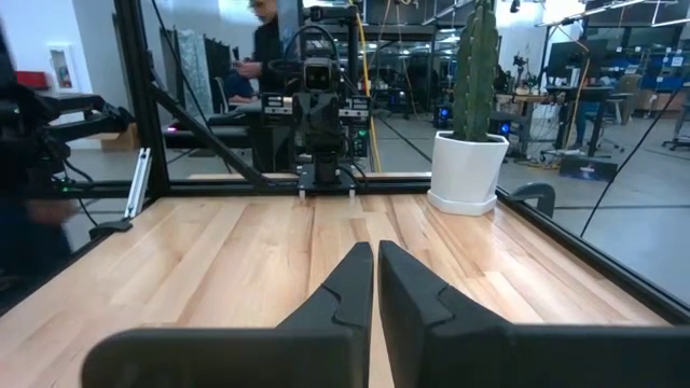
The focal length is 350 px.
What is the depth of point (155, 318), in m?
0.378
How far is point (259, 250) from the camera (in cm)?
52.5
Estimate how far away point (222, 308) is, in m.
0.394
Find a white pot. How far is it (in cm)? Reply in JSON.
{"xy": [466, 165], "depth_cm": 62.3}
